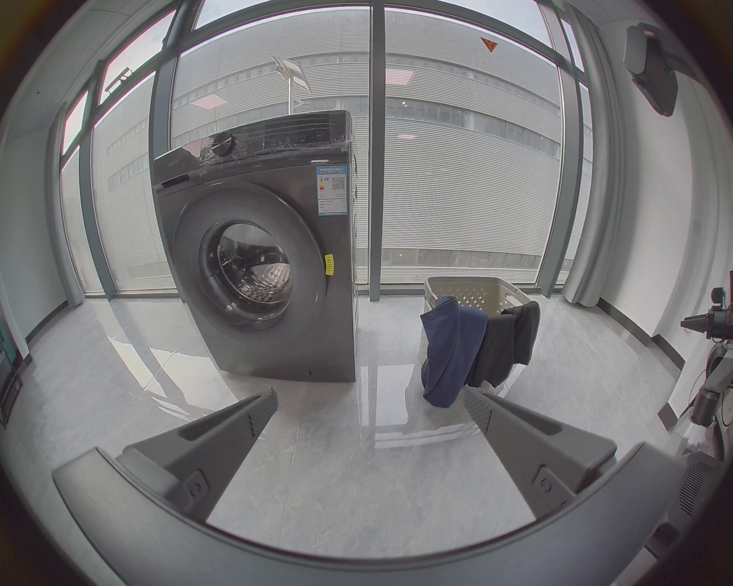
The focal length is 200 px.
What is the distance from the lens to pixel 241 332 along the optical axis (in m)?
0.553

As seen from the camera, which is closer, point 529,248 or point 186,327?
point 186,327

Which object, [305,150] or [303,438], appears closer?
[305,150]

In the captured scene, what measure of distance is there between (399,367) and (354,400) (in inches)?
9.33

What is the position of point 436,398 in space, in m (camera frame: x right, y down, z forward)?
(0.239, 0.359, 0.600)

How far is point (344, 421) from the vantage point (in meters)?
0.580

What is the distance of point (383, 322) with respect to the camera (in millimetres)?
1080

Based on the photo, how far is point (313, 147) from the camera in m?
0.349

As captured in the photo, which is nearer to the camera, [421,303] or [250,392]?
[250,392]

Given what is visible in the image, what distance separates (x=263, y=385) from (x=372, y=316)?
26.48 inches

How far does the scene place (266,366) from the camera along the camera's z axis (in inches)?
26.31

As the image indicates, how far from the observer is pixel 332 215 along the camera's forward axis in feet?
1.408

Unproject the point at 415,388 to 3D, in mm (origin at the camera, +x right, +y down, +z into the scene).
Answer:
(188, 364, 694)

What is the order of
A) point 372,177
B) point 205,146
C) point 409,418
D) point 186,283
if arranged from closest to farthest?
1. point 205,146
2. point 186,283
3. point 409,418
4. point 372,177

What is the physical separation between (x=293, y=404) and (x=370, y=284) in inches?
31.35

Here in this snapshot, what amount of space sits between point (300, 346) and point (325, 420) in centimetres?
26.3

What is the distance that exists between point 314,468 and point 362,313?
0.828 metres

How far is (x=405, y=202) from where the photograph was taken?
1148 mm

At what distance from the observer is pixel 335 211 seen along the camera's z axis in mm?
424

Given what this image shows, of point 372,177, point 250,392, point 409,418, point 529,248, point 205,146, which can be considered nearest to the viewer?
point 205,146

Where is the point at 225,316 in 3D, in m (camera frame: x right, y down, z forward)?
(-0.439, 0.076, 0.539)

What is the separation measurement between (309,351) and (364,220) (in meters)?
0.823

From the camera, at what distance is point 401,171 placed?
1.061 metres
